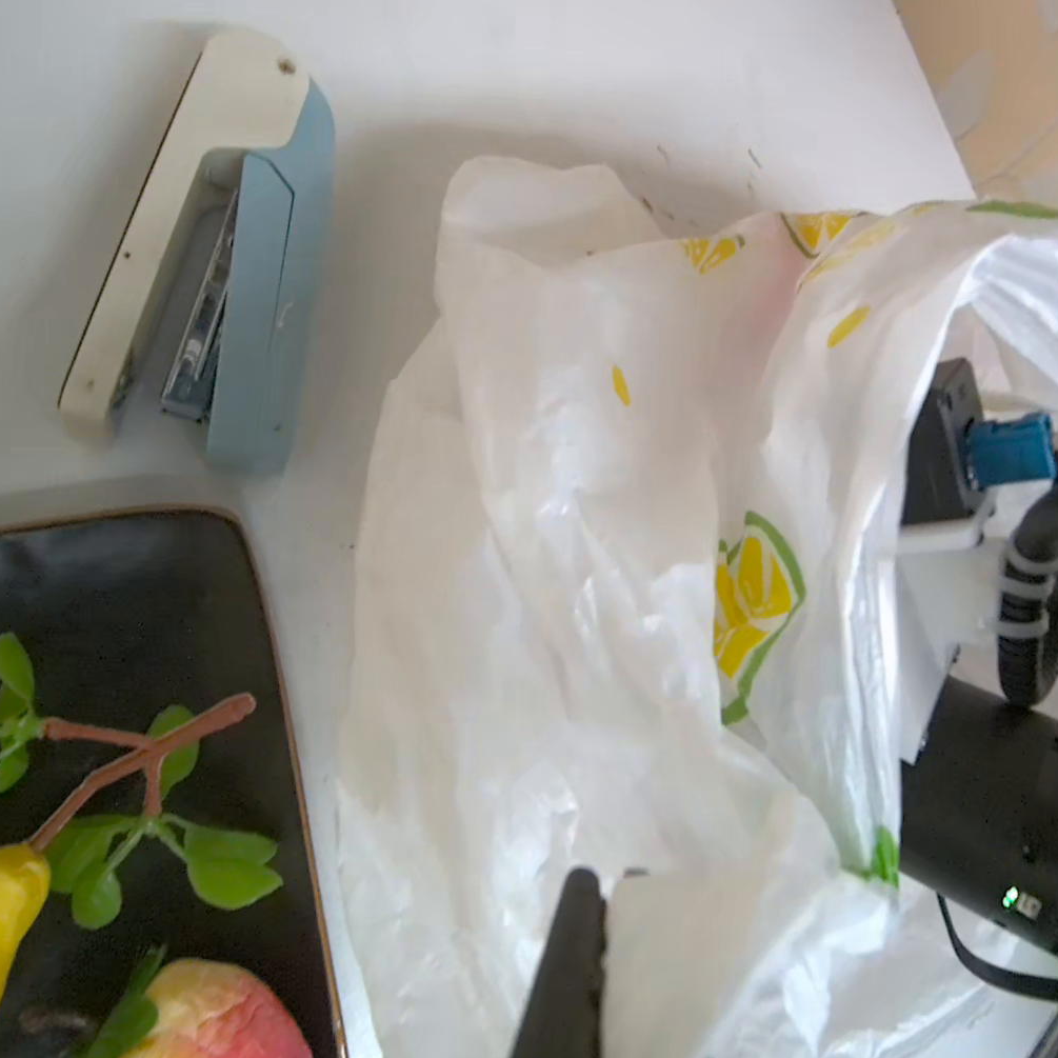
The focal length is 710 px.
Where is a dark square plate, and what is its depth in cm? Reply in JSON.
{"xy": [121, 646], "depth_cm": 22.2}
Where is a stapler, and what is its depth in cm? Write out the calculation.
Pixel: (220, 246)
Opposite edges: (177, 416), (253, 32)
Span in pixels = √((253 - 177)² + (416 - 32)²) = 391 px
Physical span ≈ 13.8 cm
Depth = focal length · physical span / span in pixels = 710 · 13.8 / 391 = 25.1 cm
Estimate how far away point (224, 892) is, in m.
0.196
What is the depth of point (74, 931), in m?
0.199
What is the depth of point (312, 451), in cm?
27.7
